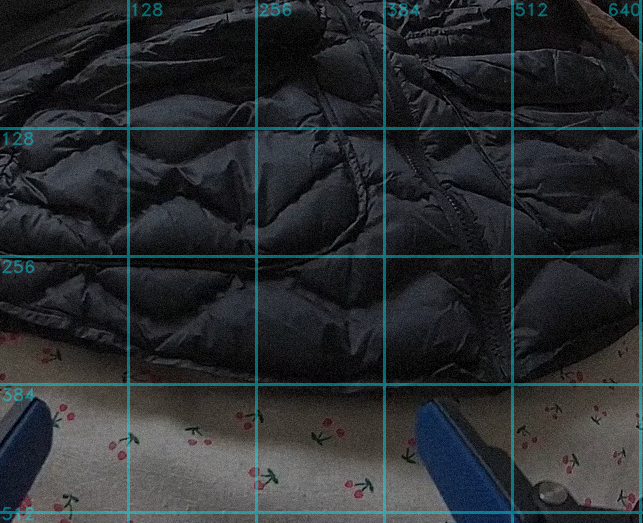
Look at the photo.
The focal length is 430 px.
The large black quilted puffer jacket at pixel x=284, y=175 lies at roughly 20.3 centimetres from the camera.
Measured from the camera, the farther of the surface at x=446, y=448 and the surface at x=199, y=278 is the surface at x=199, y=278.
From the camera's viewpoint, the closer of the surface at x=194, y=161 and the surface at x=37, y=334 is the surface at x=37, y=334.
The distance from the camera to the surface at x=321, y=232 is 19.2 centimetres.
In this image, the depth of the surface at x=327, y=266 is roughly 18.5 centimetres.
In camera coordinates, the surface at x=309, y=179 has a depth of 20.3 centimetres.
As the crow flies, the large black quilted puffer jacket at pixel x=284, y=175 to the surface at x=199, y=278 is 6.4 centimetres.
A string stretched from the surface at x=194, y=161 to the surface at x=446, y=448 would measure 17.5 centimetres.
